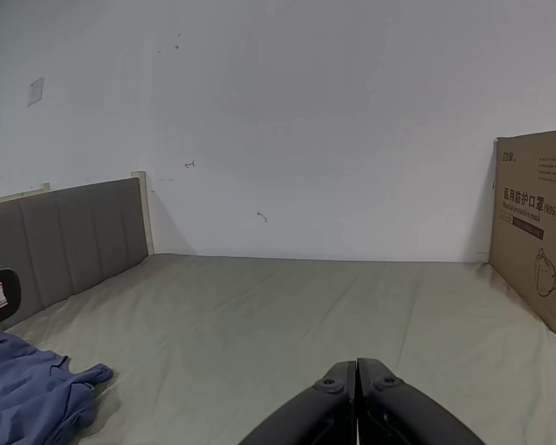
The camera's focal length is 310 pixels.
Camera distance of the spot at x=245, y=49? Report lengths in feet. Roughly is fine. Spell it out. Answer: Four feet.
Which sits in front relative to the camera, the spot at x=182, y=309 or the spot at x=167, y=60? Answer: The spot at x=182, y=309.
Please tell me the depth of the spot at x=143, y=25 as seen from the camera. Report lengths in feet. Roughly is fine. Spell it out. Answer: Four feet.
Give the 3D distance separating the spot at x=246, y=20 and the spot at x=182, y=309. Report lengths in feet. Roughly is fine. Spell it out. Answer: Four feet.
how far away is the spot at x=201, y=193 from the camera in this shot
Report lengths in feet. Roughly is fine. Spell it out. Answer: Four feet.
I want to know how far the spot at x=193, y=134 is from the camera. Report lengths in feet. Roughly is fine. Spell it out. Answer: Four feet.
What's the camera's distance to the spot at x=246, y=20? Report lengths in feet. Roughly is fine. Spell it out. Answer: Four feet.
